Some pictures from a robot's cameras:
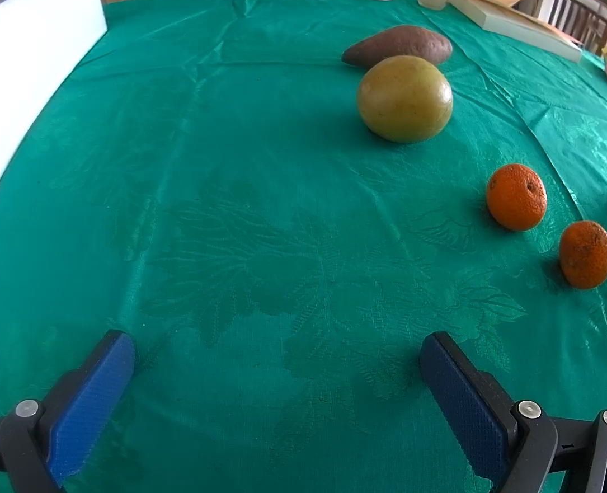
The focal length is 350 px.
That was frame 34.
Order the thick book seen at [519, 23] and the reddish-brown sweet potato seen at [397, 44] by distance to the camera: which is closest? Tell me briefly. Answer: The nearer one is the reddish-brown sweet potato.
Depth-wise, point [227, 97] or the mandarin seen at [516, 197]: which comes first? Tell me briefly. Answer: That would be the mandarin seen at [516, 197].
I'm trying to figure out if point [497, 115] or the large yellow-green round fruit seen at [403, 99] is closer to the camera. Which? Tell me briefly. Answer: The large yellow-green round fruit seen at [403, 99] is closer.
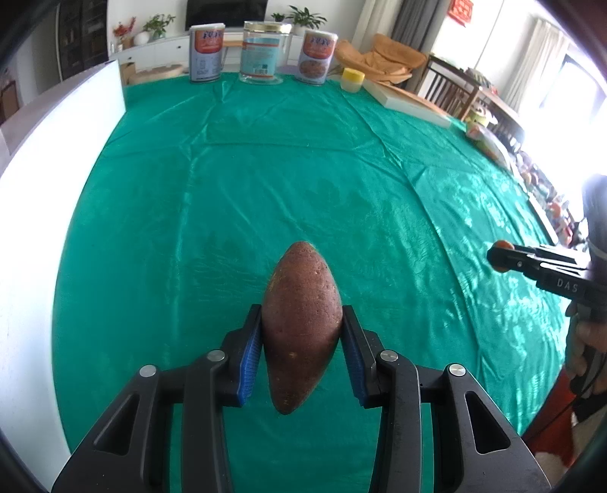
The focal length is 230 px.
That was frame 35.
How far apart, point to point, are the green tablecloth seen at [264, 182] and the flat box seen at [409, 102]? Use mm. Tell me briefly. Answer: Somewhere around 431 millimetres.
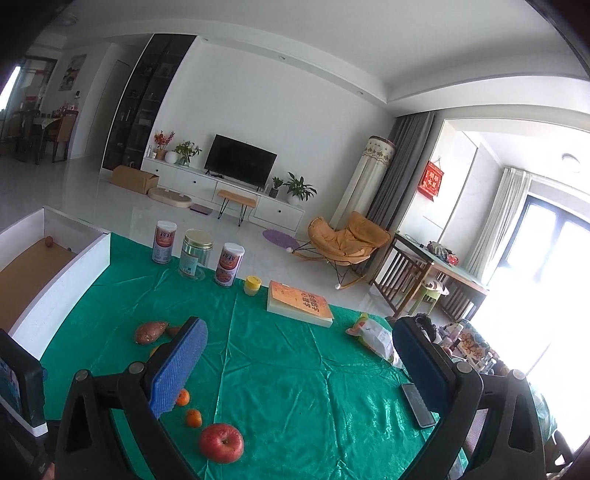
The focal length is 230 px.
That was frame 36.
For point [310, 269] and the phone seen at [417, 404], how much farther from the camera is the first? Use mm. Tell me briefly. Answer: Estimated 1917 millimetres.
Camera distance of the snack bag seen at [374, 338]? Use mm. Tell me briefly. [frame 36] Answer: The snack bag seen at [374, 338] sits about 633 millimetres away.
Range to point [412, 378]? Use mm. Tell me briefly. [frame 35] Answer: Approximately 61 millimetres.
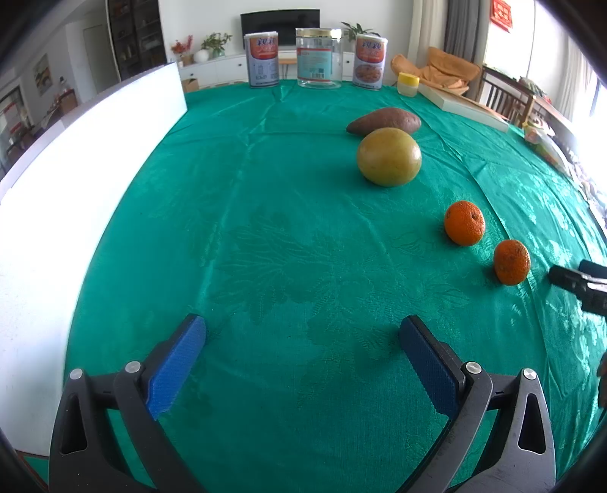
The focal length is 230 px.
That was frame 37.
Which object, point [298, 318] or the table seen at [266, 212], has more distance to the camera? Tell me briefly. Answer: My answer is the table seen at [266, 212].
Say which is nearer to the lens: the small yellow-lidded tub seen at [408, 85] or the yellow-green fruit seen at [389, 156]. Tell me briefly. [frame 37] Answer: The yellow-green fruit, I think.
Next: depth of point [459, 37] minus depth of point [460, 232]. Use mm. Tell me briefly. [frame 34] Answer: 165 millimetres behind.
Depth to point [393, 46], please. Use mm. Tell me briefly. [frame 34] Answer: About 208 millimetres from the camera.
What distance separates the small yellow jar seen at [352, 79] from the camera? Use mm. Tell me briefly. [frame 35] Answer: That's 381 millimetres.
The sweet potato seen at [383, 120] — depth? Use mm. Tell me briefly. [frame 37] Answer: Close to 205 millimetres.
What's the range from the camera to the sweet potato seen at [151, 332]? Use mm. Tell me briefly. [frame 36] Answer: The depth is 347 millimetres.
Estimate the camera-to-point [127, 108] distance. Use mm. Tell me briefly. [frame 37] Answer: I'd estimate 162 millimetres.
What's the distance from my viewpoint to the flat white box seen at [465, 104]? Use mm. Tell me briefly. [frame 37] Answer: The camera is 328 millimetres from the flat white box seen at [465, 104].
